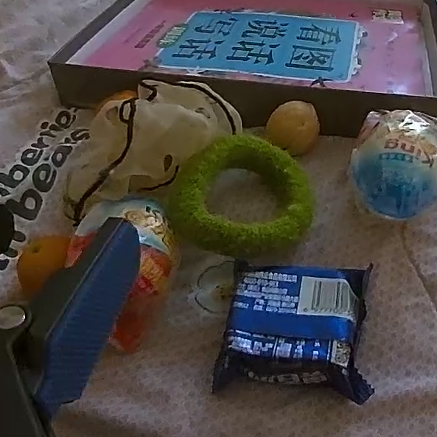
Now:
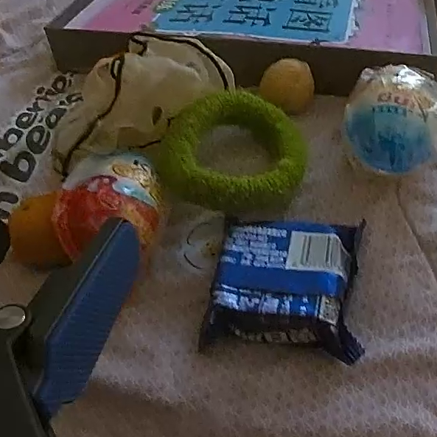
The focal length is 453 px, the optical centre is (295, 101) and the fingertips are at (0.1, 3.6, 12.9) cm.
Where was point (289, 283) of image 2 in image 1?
[301, 328]
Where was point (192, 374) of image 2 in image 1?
[207, 416]
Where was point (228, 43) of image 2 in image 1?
[233, 82]
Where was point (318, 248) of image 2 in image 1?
[328, 293]
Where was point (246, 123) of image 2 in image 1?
[254, 167]
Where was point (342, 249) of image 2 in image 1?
[351, 294]
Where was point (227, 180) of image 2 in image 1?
[238, 227]
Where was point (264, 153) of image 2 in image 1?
[272, 198]
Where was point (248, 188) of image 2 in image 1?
[259, 234]
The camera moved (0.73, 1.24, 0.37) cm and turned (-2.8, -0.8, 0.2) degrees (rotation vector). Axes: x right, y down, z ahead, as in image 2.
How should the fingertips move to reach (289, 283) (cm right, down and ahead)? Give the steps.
Same point in image 1: (301, 328)
Lens distortion: large, but it mostly cancels out here
With the camera's turn undone = (301, 328) rotated by (2.8, 0.8, -0.2) degrees = (308, 301)
Shift in x = 308 - 289 = 19 px
Pixels from centre = 308 - 295 = 13 px
Depth = (focal length * move right - pixels from centre * move ahead) / shift = (453 * 0.73 - 13 * 0.37) / 19 = (330.69 - 4.81) / 19 = 325.88 / 19 = 17.2 cm
Right of the camera: about -0.2 cm
Down from the camera: about 7.3 cm
Offset = (right, down, depth) - fingertips = (-0.2, 7.3, 17.2) - (0.1, 3.6, 12.9) = (-0.3, 3.7, 4.3) cm
Is that point where the fingertips would close? no
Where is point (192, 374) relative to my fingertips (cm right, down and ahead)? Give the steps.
Same point in image 1: (207, 416)
Lens distortion: large, but it mostly cancels out here
With the camera's turn undone = (207, 416) rotated by (2.8, 0.8, -0.2) degrees = (217, 384)
Shift in x = 217 - 192 = 25 px
Pixels from centre = 217 - 295 = -78 px
Depth = (focal length * move right - pixels from centre * move ahead) / shift = (453 * 0.73 - (-78) * 0.37) / 25 = (330.69 - (-28.86)) / 25 = 359.55 / 25 = 14.4 cm
Right of the camera: about -3.8 cm
Down from the camera: about 10.2 cm
Offset = (right, down, depth) - fingertips = (-3.8, 10.2, 14.4) - (0.1, 3.6, 12.9) = (-3.9, 6.6, 1.5) cm
Is that point where the fingertips would close? no
